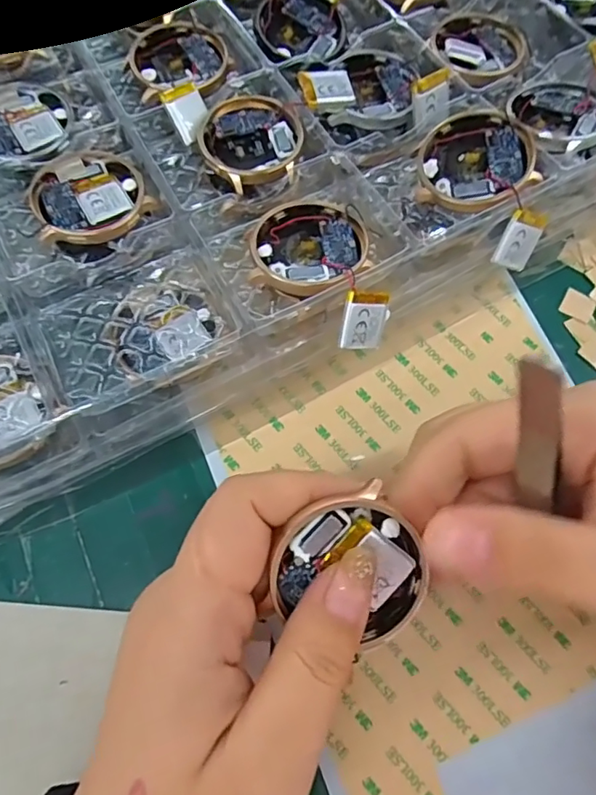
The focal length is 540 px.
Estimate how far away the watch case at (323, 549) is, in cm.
15.0
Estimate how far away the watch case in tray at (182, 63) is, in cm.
25.1
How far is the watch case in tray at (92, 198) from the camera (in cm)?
22.1
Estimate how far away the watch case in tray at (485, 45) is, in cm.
25.8
